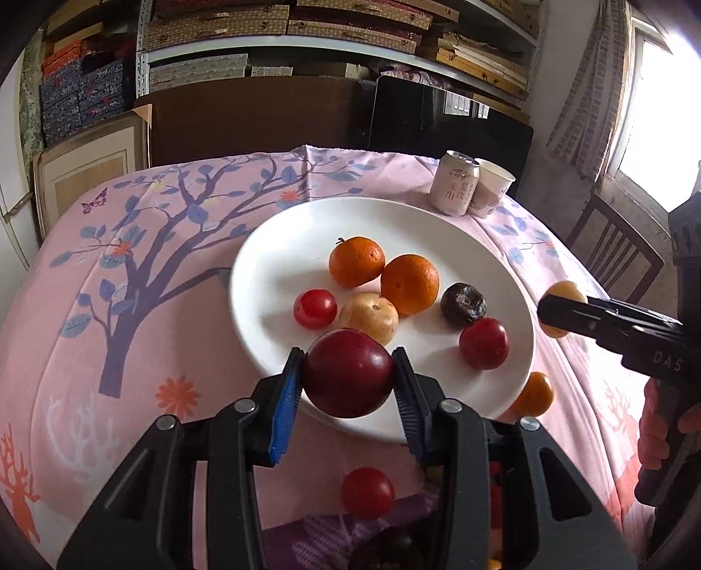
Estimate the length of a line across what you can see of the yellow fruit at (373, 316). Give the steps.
Real span ≈ 3.9 cm
Endpoints: (344, 304), (397, 326)
Span in pixels = √((397 − 344)² + (326 − 304)²) = 57 px
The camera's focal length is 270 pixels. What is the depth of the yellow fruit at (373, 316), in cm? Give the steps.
Depth = focal length × real span / span in pixels = 270 × 3.9 / 57 = 18.5 cm
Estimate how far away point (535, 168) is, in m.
1.148
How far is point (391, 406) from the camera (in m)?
0.156
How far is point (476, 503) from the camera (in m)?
0.039
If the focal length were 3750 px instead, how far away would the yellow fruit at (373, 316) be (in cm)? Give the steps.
Depth = focal length × real span / span in pixels = 3750 × 3.9 / 57 = 256.6 cm
